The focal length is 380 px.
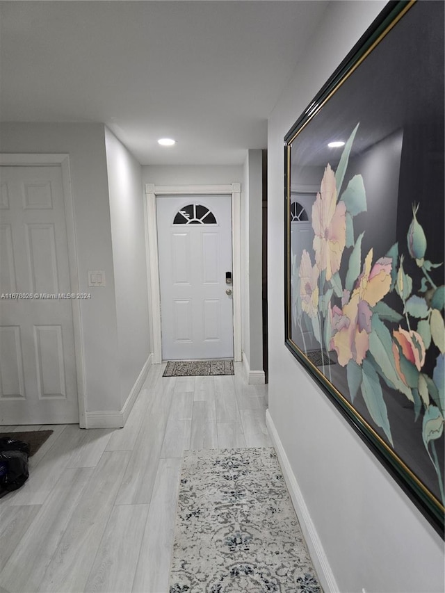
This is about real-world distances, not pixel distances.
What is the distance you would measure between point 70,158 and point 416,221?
8.64ft

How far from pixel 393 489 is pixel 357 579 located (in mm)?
473

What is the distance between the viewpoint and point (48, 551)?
1.79 metres

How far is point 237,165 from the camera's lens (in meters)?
4.25

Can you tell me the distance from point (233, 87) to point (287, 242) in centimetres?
94

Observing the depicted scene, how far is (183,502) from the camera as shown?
6.89ft

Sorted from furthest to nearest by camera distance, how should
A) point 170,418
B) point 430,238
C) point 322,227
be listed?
point 170,418, point 322,227, point 430,238

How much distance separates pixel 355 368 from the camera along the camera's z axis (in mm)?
1156

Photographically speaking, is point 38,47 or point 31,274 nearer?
point 38,47

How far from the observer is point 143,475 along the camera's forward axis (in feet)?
7.78

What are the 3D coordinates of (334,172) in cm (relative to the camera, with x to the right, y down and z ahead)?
(38, -42, 129)

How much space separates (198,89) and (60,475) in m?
2.47

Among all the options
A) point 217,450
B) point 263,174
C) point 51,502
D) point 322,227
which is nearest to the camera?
point 322,227

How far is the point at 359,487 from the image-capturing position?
119 cm

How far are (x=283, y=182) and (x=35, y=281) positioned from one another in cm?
201

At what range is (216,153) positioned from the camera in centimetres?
371

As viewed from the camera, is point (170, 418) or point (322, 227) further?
point (170, 418)

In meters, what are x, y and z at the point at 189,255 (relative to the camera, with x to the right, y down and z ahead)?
(-0.39, -0.48, 4.46)

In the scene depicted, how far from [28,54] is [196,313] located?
316 cm

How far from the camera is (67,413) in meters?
3.08

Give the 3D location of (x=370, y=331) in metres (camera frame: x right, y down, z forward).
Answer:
(0.40, 0.10, 1.04)

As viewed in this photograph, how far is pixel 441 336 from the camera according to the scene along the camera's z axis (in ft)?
2.39

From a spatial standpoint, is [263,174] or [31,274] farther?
[263,174]
